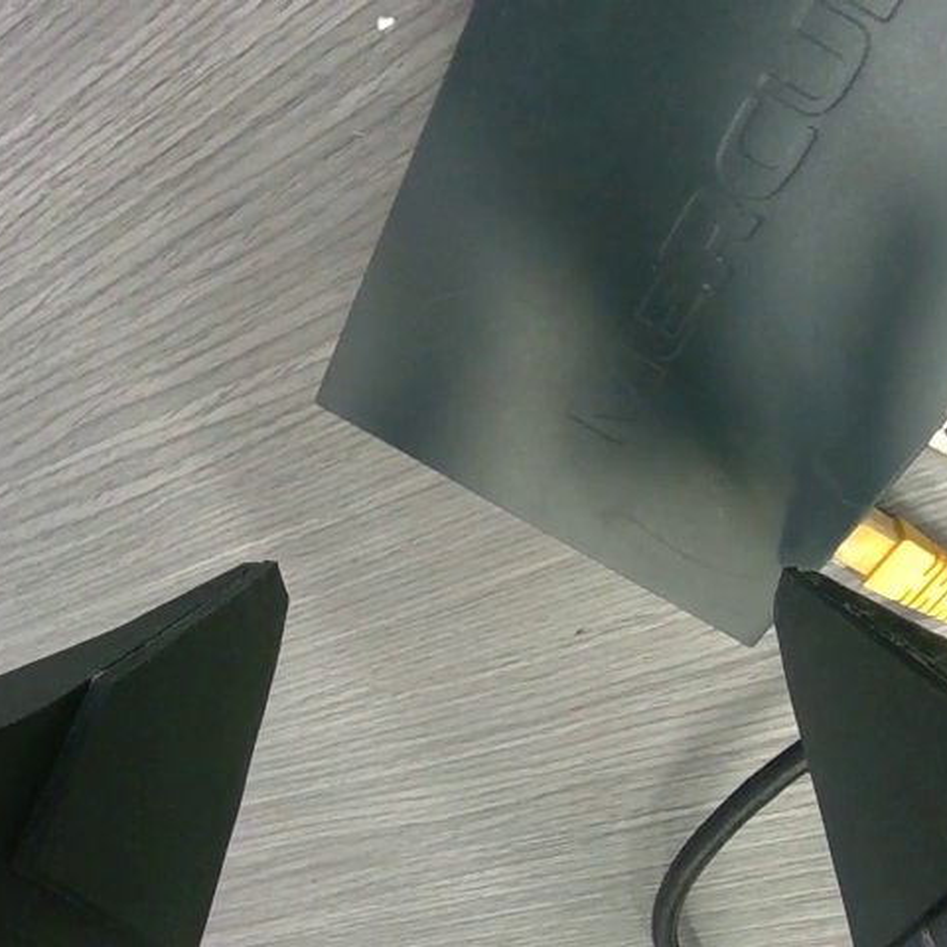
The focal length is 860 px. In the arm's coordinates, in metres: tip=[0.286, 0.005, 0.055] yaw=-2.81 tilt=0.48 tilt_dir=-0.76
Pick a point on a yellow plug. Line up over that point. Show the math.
Yellow plug: pixel (910, 571)
Going straight down, the gripper lands at: (550, 523)
Gap right in the image ≈ 0.070 m
Gap up in the image ≈ -0.008 m
Image right, in the arm's axes = (cos(yaw), sin(yaw)) = (cos(-2.81), sin(-2.81)) = (-0.946, -0.326)
Image up, in the arm's axes = (-sin(yaw), cos(yaw)) = (0.326, -0.946)
Move = gap right * image right + gap up * image up = 0.070 * (-0.946, -0.326) + (-0.008) * (0.326, -0.946) = (-0.069, -0.015) m
Target = tip + move = (0.286, 0.005) + (-0.069, -0.015) = (0.217, -0.010) m
Length of the move = sqrt((-0.069)^2 + (-0.015)^2) = 0.071 m
Already lined up (within 0.02 m)? 0.071 >= 0.02, so no
